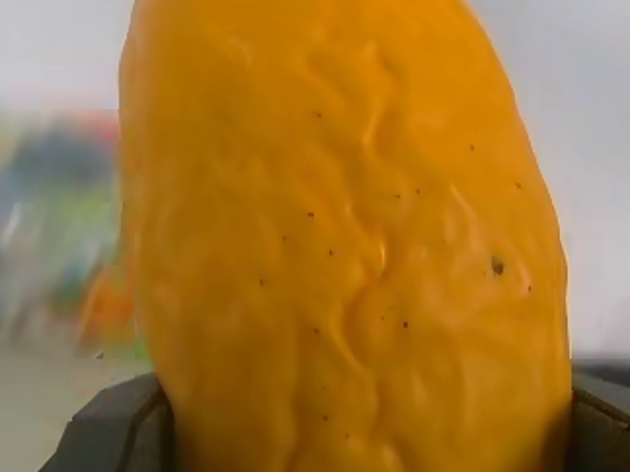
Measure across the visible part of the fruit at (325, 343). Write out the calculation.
Actual span ≈ 4.5 cm
Endpoints: (164, 385), (566, 283)
Apparent span = √((566 - 164)² + (385 - 283)²) = 415 px
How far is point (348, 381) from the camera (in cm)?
7.4
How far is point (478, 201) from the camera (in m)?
0.079
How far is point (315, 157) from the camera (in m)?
0.077
